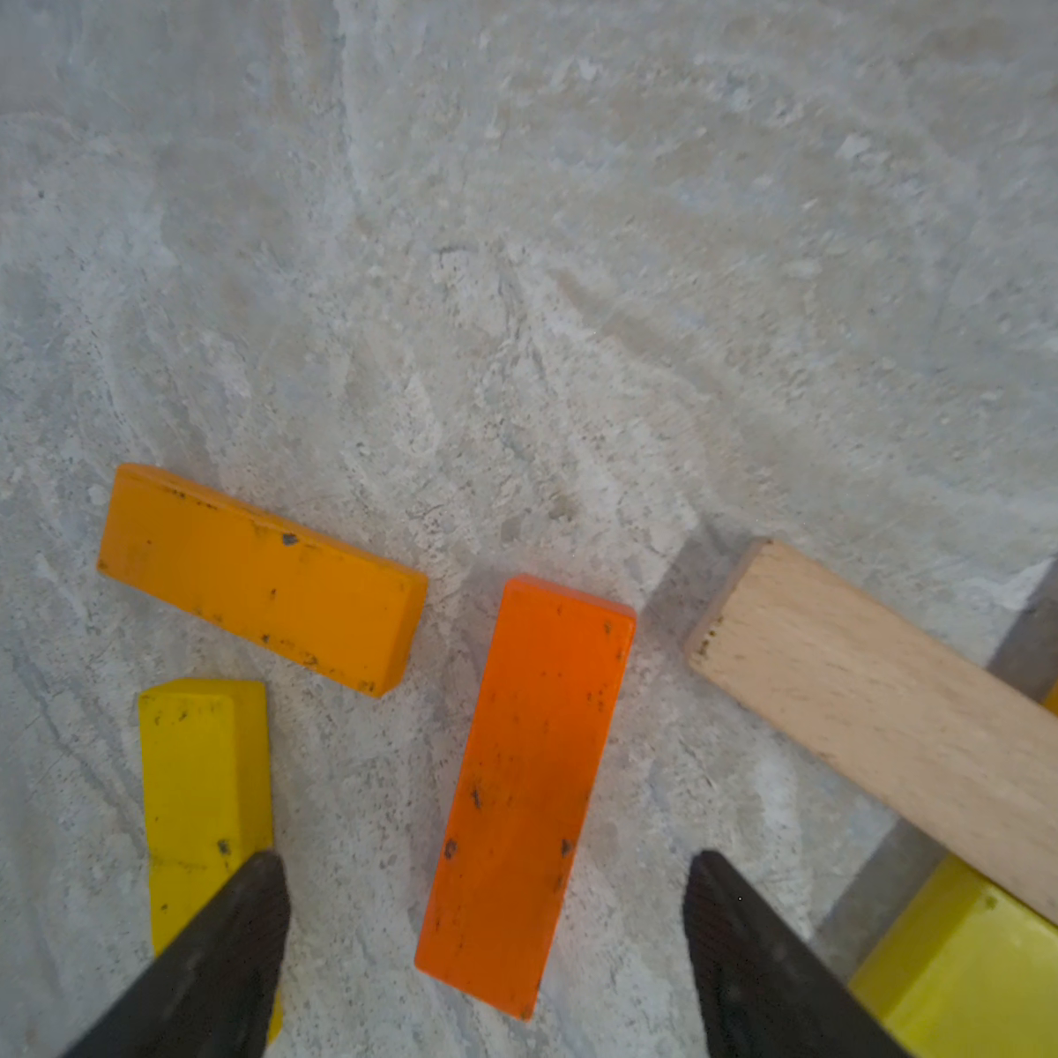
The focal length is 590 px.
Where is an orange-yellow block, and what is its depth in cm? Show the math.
Position in the image: (328, 604)
Opposite edges: (235, 633), (281, 519)
Apparent size = sqrt((281 - 235)^2 + (633 - 519)^2) = 123 px
Real size ≈ 2.9 cm
Distance from the camera = focal length * real size / apparent size = 590 * 2.9 / 123 = 13.9 cm
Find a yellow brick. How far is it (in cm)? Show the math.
Position in the image: (198, 718)
Opposite edges: (145, 818), (271, 810)
Apparent size = sqrt((271 - 145)^2 + (818 - 810)^2) = 126 px
Real size ≈ 3.2 cm
Distance from the camera = focal length * real size / apparent size = 590 * 3.2 / 126 = 15.0 cm
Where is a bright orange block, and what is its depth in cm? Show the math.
Position in the image: (563, 633)
Opposite edges: (473, 995), (574, 591)
Apparent size = sqrt((574 - 473)^2 + (995 - 591)^2) = 416 px
Real size ≈ 9.0 cm
Distance from the camera = focal length * real size / apparent size = 590 * 9.0 / 416 = 12.8 cm
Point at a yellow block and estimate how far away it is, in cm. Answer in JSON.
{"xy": [974, 979], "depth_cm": 10.9}
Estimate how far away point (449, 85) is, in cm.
14.1
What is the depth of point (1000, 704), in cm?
10.5
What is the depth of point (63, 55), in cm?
17.0
